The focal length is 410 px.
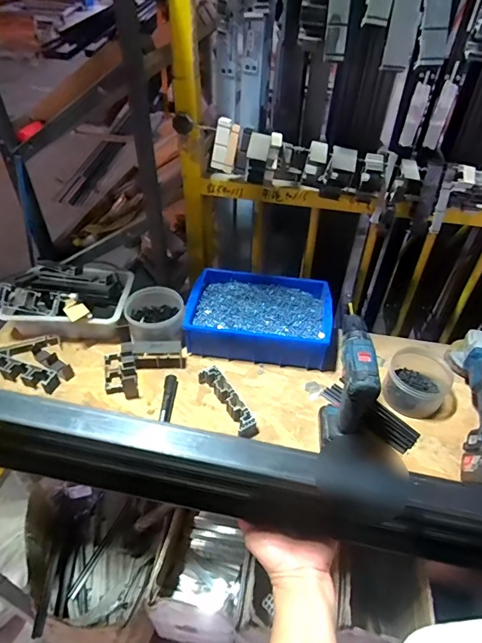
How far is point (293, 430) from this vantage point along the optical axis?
739 mm

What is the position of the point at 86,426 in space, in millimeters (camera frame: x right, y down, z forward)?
(-166, 114, 451)

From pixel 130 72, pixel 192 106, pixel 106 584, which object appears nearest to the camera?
pixel 130 72

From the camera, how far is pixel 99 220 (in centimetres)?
107.5

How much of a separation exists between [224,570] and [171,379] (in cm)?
63.0

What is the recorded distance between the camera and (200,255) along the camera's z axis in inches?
41.72

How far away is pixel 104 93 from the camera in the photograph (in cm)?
68.3

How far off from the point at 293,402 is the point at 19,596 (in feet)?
2.494

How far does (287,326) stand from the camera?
2.833 ft

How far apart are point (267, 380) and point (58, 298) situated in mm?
461

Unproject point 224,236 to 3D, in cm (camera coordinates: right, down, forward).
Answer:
(-4.6, -23.8, 114.1)

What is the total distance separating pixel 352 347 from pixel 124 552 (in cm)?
92.2

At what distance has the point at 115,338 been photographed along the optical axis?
894mm

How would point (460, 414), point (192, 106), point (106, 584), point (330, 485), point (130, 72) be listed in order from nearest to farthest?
1. point (330, 485)
2. point (130, 72)
3. point (460, 414)
4. point (192, 106)
5. point (106, 584)

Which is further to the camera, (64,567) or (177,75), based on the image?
(64,567)

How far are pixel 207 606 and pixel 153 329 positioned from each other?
743 mm

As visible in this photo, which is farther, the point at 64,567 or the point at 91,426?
the point at 64,567

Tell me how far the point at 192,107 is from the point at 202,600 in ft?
3.824

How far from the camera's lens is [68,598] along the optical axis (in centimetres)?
107.3

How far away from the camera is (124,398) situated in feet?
2.572

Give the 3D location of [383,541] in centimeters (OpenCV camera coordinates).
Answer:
(17.6, 27.1, 49.8)

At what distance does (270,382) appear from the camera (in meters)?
0.818

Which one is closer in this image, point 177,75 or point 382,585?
point 177,75
